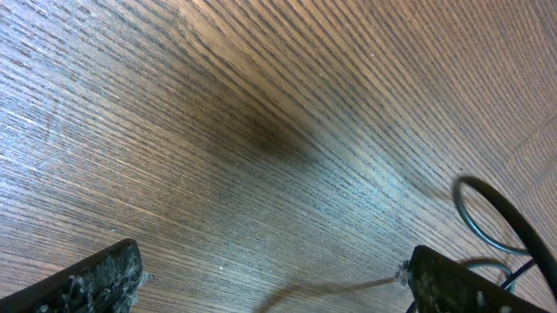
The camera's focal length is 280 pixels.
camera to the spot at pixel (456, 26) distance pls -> 108 mm
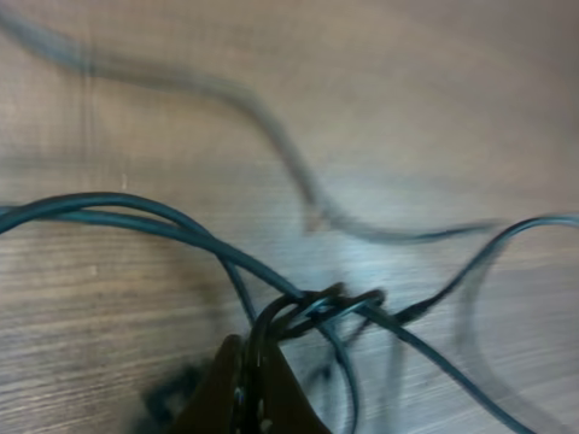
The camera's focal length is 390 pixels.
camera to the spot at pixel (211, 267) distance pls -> 156 mm
